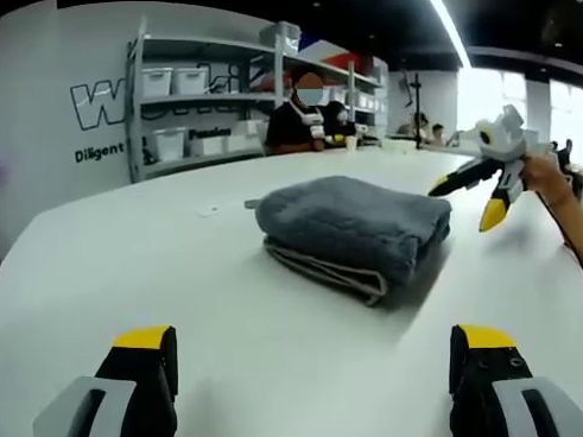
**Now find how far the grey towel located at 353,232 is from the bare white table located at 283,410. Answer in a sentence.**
distance from the bare white table located at 283,410 to the grey towel located at 353,232 is roughly 0.139 meters

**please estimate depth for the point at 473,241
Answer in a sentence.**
The point at 473,241 has a depth from the camera of 0.278 meters.

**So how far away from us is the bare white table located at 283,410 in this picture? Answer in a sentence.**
The z-distance from the camera to the bare white table located at 283,410 is 0.109 meters.

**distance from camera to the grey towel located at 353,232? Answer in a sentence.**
The z-distance from the camera to the grey towel located at 353,232 is 0.195 meters.

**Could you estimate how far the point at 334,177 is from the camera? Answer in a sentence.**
Looking through the camera, the point at 334,177 is about 0.322 meters away.

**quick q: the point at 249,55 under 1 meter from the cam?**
No

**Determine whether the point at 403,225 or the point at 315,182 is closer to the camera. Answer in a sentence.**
Between the point at 403,225 and the point at 315,182, the one that comes first in depth is the point at 403,225.

